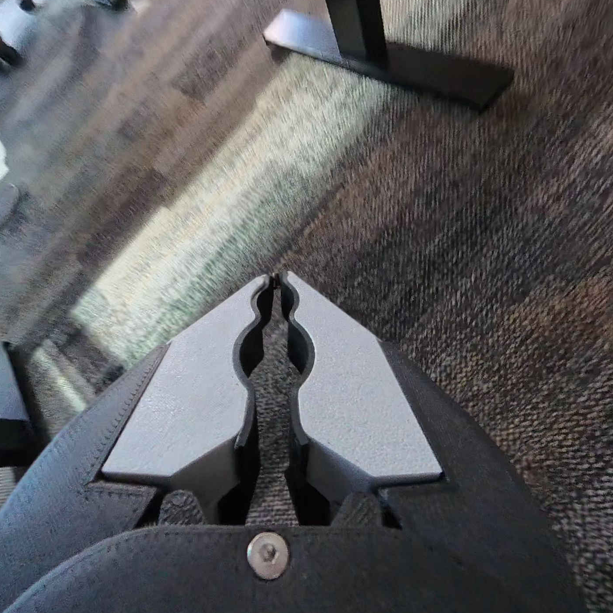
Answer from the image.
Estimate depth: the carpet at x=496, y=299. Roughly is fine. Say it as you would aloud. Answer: fifty centimetres
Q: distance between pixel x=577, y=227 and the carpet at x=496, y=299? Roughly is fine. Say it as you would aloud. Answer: thirteen centimetres
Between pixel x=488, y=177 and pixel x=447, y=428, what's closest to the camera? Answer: pixel x=447, y=428
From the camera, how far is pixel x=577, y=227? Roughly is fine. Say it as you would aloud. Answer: forty-nine centimetres
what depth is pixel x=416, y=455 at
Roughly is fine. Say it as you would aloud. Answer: seven centimetres
